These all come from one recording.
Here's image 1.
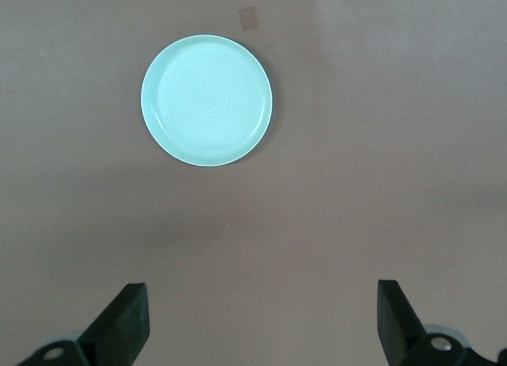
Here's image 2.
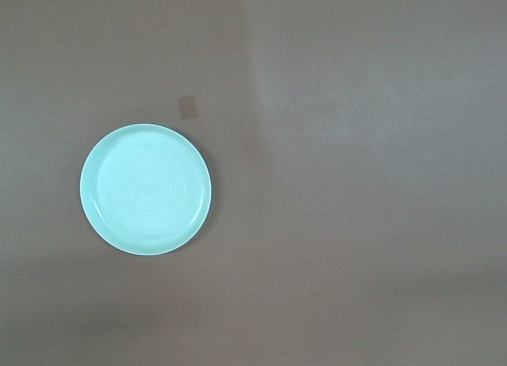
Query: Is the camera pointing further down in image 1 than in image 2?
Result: Yes.
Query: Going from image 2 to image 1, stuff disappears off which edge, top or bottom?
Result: Top.
